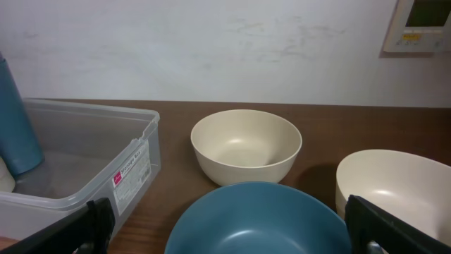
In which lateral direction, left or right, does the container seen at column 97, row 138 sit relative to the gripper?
left
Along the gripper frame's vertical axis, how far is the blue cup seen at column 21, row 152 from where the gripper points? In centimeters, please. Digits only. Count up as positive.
-11.6
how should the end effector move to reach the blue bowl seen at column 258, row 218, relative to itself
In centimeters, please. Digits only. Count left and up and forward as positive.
(-4.0, -13.5, 12.4)
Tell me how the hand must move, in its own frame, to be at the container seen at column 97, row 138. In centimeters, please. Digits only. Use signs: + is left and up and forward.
(21.0, -10.4, 26.1)
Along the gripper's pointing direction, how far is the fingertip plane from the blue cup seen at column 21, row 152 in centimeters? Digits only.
23.7
